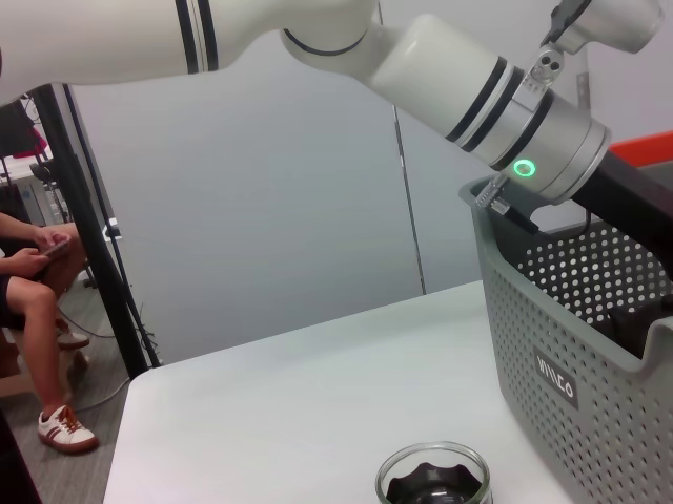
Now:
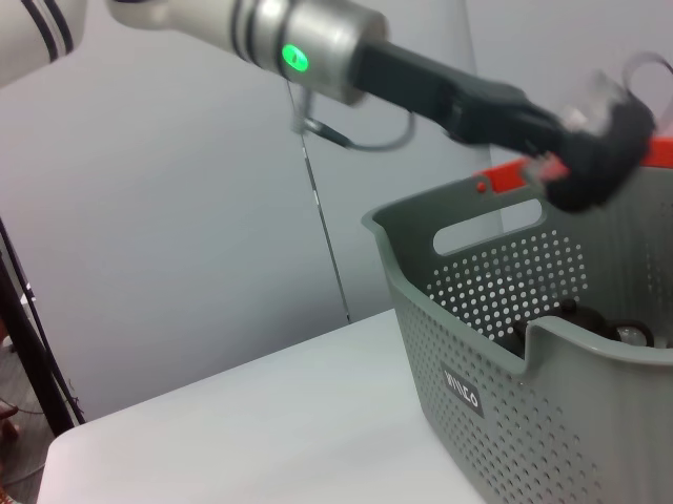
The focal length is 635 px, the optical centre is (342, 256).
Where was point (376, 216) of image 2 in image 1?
[474, 189]
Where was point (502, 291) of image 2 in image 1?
[596, 277]
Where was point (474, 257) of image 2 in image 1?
[571, 240]
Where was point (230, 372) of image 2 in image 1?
[305, 329]
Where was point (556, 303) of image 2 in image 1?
[652, 295]
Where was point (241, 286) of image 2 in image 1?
[319, 245]
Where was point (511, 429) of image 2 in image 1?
[609, 425]
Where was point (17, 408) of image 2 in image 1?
[89, 340]
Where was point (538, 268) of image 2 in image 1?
[638, 256]
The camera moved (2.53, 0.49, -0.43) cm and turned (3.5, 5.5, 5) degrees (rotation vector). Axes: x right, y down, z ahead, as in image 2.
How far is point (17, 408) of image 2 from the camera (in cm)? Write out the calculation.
Match in image 1: (89, 340)
Lens distortion: small
Without the rotation = (89, 340) rotated by (-3.5, -5.5, -5) degrees = (23, 410)
Shift in x = 23 - 17 = 6 px, too small to triangulate
Estimated depth ≈ 249.5 cm
